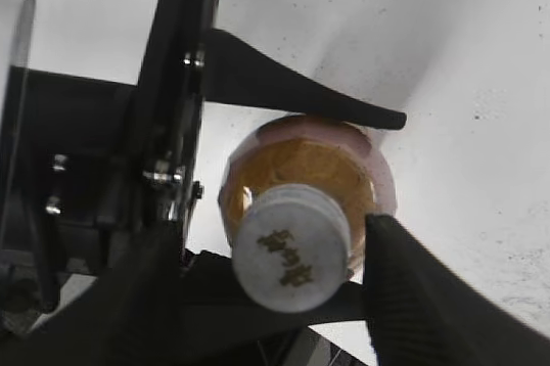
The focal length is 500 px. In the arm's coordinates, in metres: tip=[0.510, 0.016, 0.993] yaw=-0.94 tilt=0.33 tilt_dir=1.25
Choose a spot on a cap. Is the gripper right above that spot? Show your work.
Cap: pixel (290, 246)
Spot straight below the gripper: (276, 252)
Gap right in the image: about 0.003 m
Gap up in the image: about 0.001 m
Image right, in the arm's axes = (cos(yaw), sin(yaw)) = (cos(-0.94), sin(-0.94)) = (0.590, -0.808)
Image up, in the arm's axes = (-sin(yaw), cos(yaw)) = (0.808, 0.590)
Move = gap right * image right + gap up * image up = 0.003 * (0.590, -0.808) + 0.001 * (0.808, 0.590) = (0.003, -0.002) m
Goal = tip + move = (0.510, 0.016) + (0.003, -0.002) = (0.513, 0.014) m
Distance to move = sqrt(0.003^2 + (-0.002)^2) = 0.004 m
Lined up (within 0.02 m)? 0.004 < 0.02, so yes
